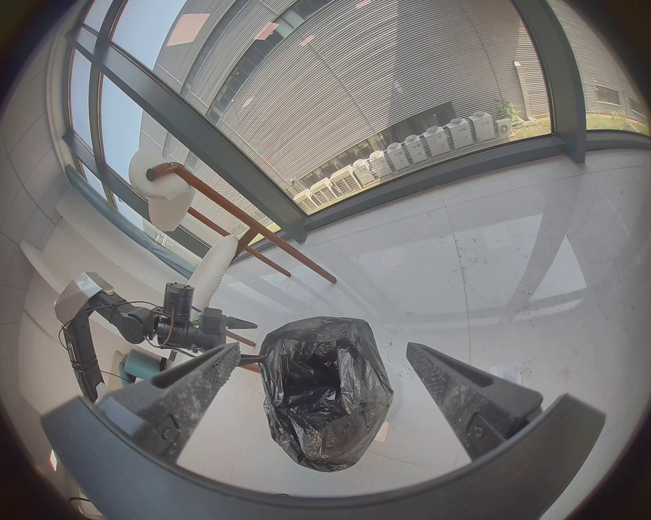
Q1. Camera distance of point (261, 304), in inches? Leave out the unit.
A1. 39.5

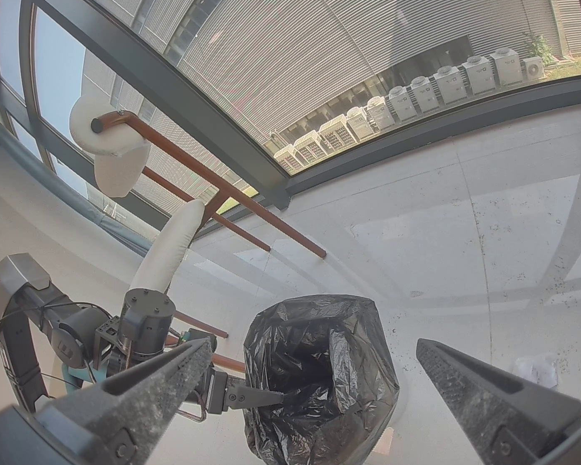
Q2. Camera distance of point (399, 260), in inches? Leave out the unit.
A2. 20.4

